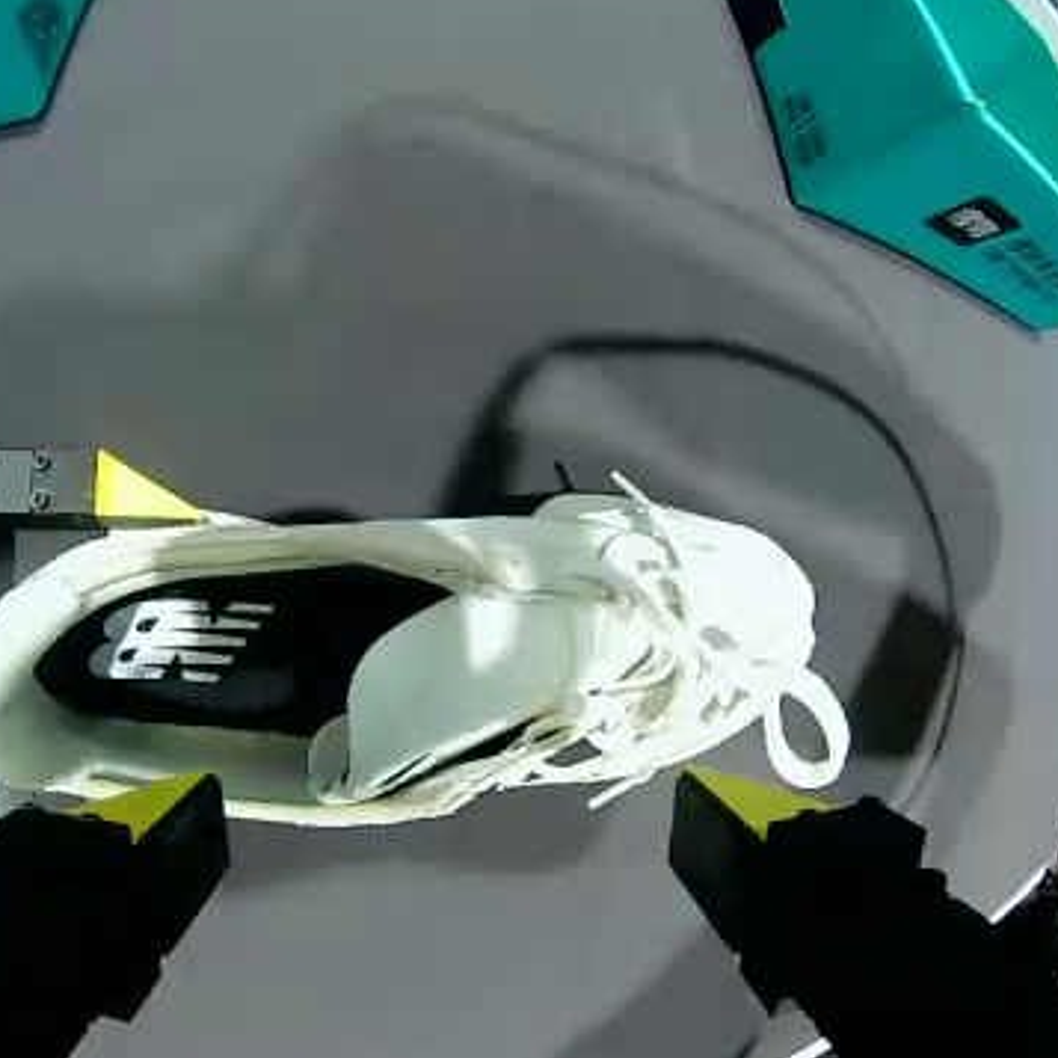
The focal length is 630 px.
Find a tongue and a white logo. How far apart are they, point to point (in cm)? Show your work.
Tongue: pixel (466, 671), depth: about 13.1 cm
White logo: pixel (170, 629), depth: about 18.1 cm
Gap in the image plane: about 9.0 cm
Depth gap = 18.1 - 13.1 = 5.0 cm
Total distance = sqrt(gap in the image plane^2 + depth gap^2) = sqrt(9.0^2 + 5.0^2) = 10.3 cm
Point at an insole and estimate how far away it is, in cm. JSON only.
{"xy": [247, 650], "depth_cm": 20.0}
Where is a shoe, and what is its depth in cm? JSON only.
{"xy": [386, 671], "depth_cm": 13.0}
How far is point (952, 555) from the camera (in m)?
0.324
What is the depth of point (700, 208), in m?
0.268
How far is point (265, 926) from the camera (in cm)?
23.0
